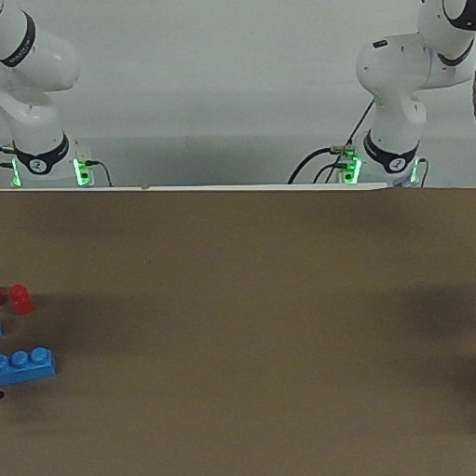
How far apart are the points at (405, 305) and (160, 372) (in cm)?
47.4
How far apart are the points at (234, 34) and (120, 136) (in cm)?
50.7
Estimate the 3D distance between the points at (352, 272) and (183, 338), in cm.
36.0
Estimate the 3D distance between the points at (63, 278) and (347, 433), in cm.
59.6
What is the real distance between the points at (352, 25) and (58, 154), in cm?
92.3
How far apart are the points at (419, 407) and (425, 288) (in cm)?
25.3
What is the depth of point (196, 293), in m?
1.079
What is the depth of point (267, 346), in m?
1.017
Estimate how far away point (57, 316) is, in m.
1.047
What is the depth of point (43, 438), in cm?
91.2
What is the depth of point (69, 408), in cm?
94.3
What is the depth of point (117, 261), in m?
1.128
